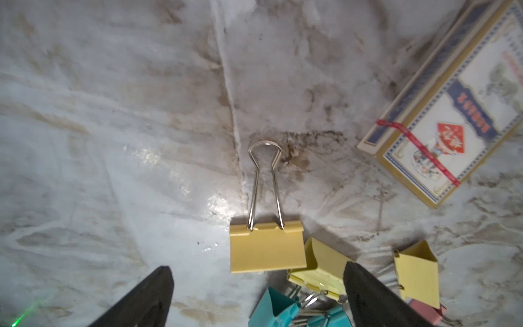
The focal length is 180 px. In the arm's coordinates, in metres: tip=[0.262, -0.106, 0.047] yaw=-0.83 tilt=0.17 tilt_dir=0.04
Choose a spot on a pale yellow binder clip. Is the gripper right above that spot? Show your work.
Pale yellow binder clip: at (267, 244)
Where the gripper would land: (253, 234)
Gap right in the image ~ 0.009 m
Gap up in the image ~ -0.005 m
Image right, in the arm's axes = (cos(yaw), sin(yaw)) = (cos(-0.83), sin(-0.83)) = (0.675, -0.738)
Image up, in the arm's axes = (-sin(yaw), cos(yaw)) = (0.738, 0.675)
Move = gap right * image right + gap up * image up = 0.009 * (0.675, -0.738) + (-0.005) * (0.738, 0.675) = (0.002, -0.010) m
Target = tip + move = (0.262, -0.106) + (0.002, -0.010) = (0.264, -0.116) m
Length of the move = sqrt(0.002**2 + (-0.010)**2) = 0.010 m
Lined up (within 0.02 m)? 0.010 < 0.02, so yes
